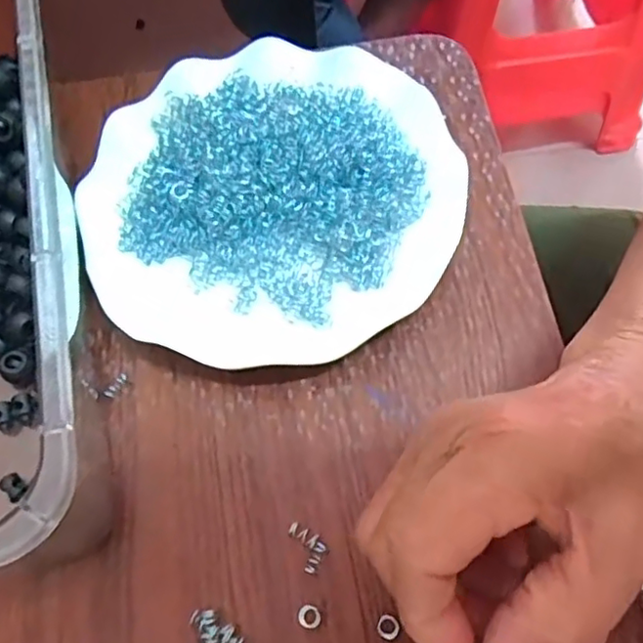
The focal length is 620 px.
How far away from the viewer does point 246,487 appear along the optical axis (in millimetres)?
267

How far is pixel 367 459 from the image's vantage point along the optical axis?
271 mm

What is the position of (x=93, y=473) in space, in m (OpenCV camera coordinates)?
(-0.098, 0.065, 0.266)

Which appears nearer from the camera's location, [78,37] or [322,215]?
[322,215]

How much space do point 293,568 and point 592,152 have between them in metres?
0.938

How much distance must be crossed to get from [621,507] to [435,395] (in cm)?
11.9

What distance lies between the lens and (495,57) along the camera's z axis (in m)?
0.807

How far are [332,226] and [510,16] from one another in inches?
48.78

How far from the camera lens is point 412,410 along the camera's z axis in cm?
28.0

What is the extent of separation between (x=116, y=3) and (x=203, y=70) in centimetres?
99.7

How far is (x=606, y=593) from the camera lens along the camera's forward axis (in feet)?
0.538

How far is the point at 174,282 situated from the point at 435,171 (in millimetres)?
138

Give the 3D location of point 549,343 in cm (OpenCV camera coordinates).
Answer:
(10.6, 1.0, 28.8)

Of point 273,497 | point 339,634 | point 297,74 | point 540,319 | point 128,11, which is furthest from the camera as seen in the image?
point 128,11

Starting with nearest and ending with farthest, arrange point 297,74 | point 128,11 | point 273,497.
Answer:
point 273,497 → point 297,74 → point 128,11

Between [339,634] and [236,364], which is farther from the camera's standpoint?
[236,364]

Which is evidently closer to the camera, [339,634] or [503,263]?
[339,634]

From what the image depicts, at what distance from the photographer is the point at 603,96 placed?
0.880m

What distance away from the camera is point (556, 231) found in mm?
441

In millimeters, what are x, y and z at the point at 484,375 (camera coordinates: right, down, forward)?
(75, 25, 285)

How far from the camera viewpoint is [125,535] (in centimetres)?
26.2

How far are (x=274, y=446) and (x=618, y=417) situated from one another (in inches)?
5.82

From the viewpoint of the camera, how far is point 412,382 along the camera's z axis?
0.936 ft
